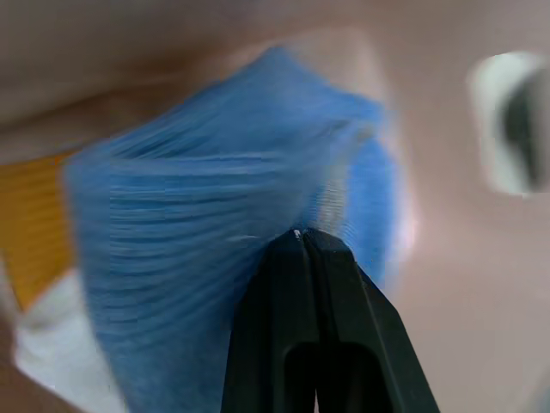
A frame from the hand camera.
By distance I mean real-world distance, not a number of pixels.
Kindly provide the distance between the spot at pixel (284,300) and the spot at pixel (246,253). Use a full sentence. The direct distance between the spot at pixel (284,300) and the spot at pixel (246,253) works out to 1.8 cm.
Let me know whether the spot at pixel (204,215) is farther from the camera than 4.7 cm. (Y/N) Y
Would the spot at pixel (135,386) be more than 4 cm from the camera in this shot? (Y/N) Y
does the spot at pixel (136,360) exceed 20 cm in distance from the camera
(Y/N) N
